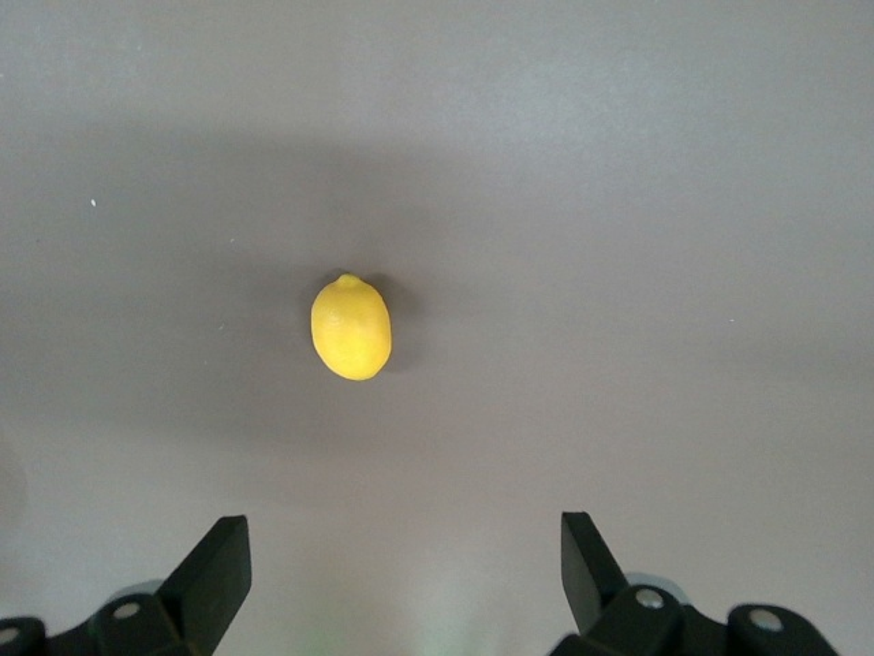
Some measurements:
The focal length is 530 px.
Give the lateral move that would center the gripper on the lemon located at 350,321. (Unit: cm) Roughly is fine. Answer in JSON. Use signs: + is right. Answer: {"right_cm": -6}
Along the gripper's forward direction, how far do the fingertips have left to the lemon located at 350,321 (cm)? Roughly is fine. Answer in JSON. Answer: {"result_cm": 26}
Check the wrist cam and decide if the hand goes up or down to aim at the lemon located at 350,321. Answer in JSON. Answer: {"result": "up"}
